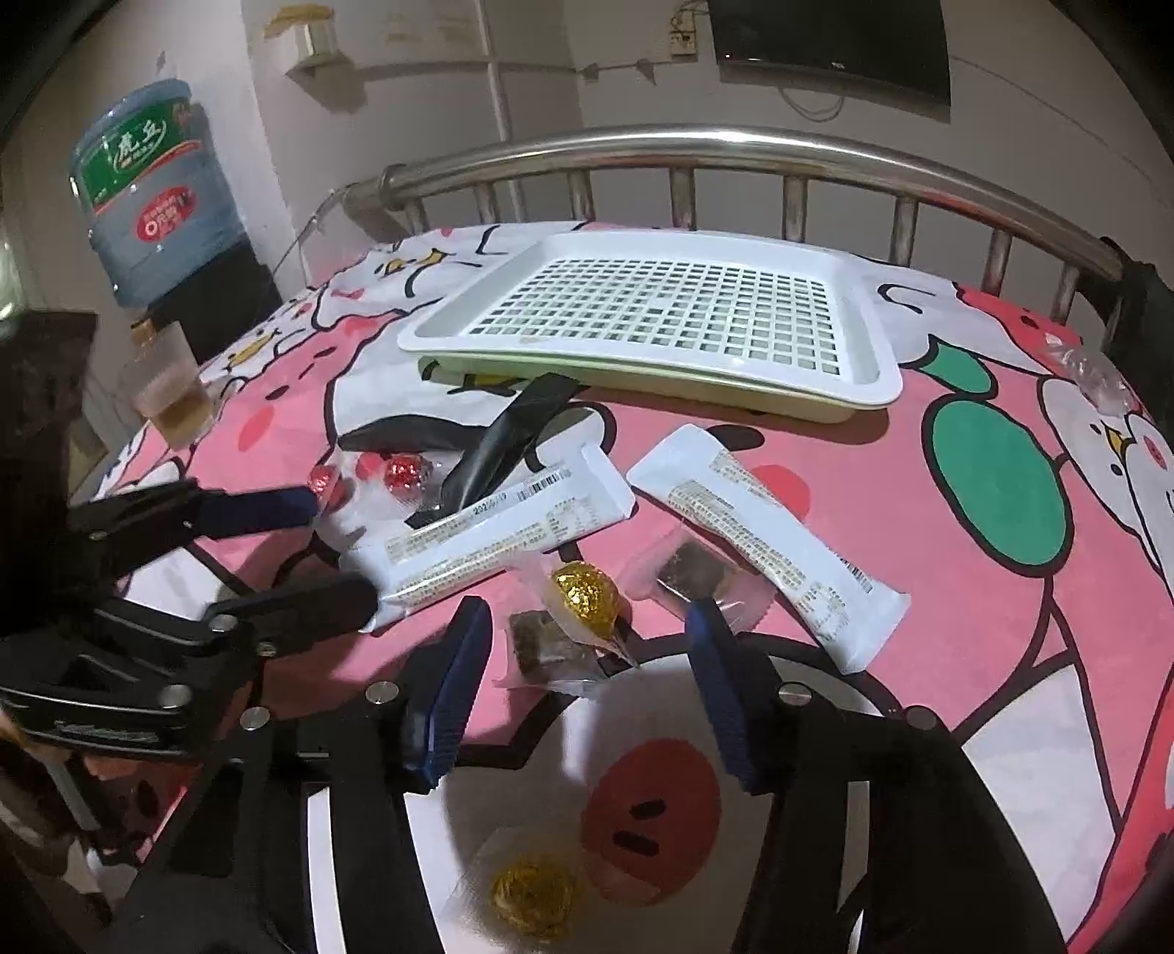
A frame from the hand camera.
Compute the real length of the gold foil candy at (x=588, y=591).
About 24 mm
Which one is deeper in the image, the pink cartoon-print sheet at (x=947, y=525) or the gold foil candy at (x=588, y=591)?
The pink cartoon-print sheet
